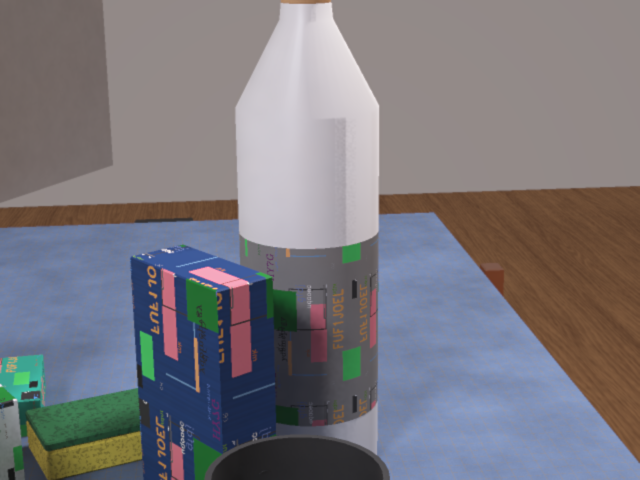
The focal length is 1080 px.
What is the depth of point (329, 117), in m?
0.619
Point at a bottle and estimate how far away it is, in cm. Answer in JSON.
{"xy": [314, 222], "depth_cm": 63.4}
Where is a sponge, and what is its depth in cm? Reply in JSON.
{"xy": [86, 434], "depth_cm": 69.0}
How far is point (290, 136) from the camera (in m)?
0.621
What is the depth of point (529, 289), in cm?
385.4
